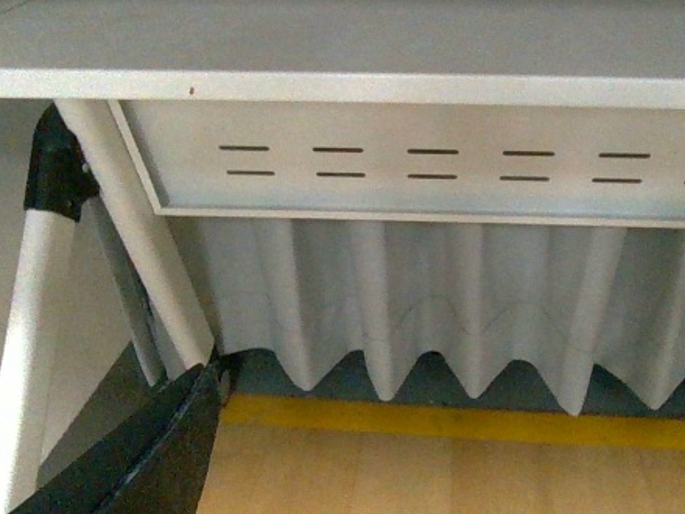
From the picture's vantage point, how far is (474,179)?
23.01 inches

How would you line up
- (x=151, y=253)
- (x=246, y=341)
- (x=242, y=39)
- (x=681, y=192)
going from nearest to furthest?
(x=242, y=39) → (x=681, y=192) → (x=151, y=253) → (x=246, y=341)

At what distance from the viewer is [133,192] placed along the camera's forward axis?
610mm

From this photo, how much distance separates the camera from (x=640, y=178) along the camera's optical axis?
553mm

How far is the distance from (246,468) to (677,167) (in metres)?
0.588

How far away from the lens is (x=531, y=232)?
0.659 metres

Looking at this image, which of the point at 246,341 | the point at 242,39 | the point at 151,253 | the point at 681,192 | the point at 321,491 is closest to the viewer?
the point at 242,39

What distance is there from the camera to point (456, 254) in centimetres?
66.0

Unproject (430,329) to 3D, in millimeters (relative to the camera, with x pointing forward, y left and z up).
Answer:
(793, -113, -92)

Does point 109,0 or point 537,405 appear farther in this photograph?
point 537,405

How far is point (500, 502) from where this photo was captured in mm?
706

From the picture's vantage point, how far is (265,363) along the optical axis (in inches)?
34.77

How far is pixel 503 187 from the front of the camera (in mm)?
586

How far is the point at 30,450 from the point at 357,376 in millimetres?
442

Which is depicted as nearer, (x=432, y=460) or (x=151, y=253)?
(x=151, y=253)

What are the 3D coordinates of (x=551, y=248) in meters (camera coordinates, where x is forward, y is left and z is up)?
(0.664, -0.230, 0.009)

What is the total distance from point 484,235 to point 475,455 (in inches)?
11.10

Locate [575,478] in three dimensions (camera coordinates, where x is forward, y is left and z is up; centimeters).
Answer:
(71.9, -27.6, -26.3)

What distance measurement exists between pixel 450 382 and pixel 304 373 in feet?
0.663

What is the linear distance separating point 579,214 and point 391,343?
11.10 inches

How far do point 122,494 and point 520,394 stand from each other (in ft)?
2.629

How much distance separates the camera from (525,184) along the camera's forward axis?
0.580 m

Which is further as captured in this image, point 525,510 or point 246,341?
point 246,341
